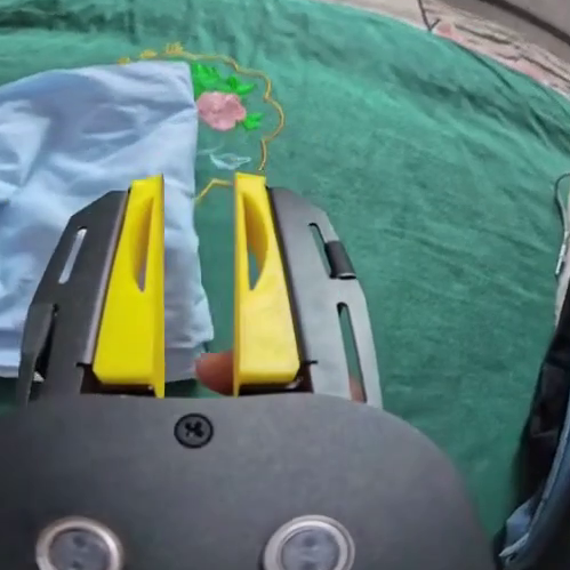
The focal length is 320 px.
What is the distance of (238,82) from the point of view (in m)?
0.53

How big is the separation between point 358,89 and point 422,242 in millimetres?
335

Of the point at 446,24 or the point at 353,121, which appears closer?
the point at 353,121

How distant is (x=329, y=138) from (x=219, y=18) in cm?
43.2

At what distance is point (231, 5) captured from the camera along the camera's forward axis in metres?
0.59

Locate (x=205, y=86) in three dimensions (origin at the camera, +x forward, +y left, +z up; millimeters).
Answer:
(519, 142, 375)

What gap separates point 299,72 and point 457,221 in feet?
1.38

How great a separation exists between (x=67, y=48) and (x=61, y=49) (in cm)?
1.9

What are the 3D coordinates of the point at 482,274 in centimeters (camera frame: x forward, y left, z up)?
(51.1, -33.4, -0.3)

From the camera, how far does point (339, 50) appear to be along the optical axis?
0.60m

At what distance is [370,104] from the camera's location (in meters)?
0.57

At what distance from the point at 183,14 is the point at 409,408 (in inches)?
36.26

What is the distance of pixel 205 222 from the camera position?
0.44 m

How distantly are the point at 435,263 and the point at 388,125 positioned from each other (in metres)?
0.28

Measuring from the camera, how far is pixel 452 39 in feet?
2.39

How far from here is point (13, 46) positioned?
47.1 cm

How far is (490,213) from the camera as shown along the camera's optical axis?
0.55 metres

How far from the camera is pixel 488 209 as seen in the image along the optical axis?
0.55 meters

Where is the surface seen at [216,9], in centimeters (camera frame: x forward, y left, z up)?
(58.1, 13.8, 66.6)

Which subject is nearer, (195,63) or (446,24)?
(195,63)
